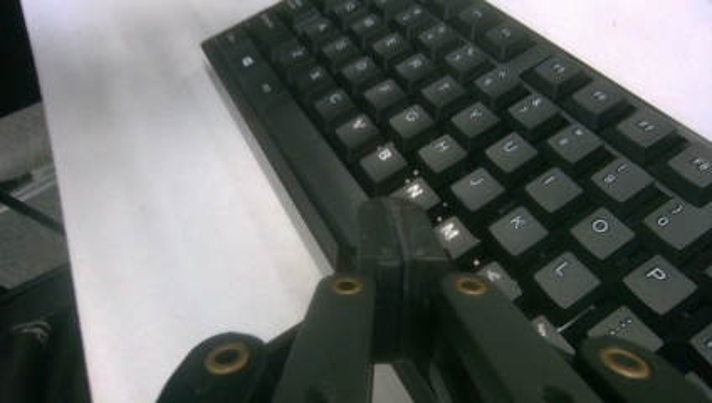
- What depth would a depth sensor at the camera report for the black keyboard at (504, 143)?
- ~129 mm
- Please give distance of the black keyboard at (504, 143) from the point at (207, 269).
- ~123 mm
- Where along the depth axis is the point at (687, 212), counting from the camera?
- ~107 mm
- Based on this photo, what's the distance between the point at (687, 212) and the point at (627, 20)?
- ~127 mm
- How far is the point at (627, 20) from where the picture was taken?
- ~183 mm
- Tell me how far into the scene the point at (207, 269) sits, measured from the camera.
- ~145 mm
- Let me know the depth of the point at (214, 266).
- ~146 mm
